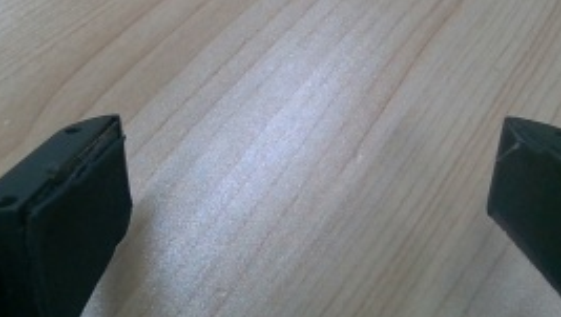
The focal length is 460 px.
farther from camera (the surface at column 269, row 189 vs the surface at column 59, row 311)	The surface at column 269, row 189.
distance between the surface at column 269, row 189 and the surface at column 354, row 5	7.1 centimeters.
nearer item, the surface at column 307, row 99 vs the surface at column 49, row 229	The surface at column 49, row 229.
